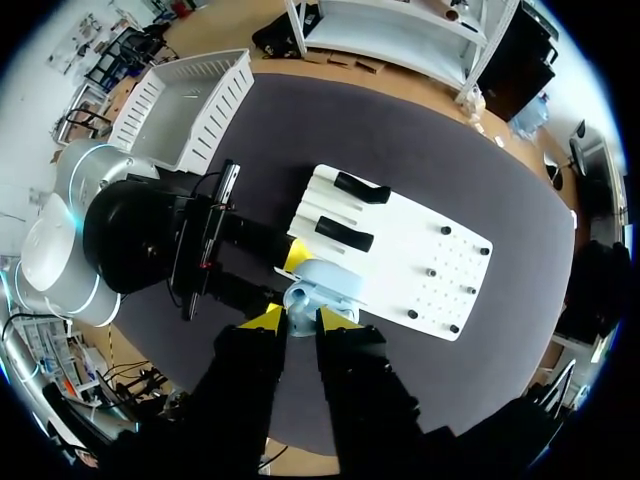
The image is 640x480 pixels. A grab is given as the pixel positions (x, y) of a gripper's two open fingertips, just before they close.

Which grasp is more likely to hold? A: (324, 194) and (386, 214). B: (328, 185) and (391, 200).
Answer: B

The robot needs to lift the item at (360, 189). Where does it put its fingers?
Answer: [[354, 206], [366, 177]]

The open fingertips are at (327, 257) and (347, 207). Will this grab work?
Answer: Yes

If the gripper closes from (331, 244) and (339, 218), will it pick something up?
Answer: Yes

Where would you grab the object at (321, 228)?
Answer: [[337, 250], [350, 219]]

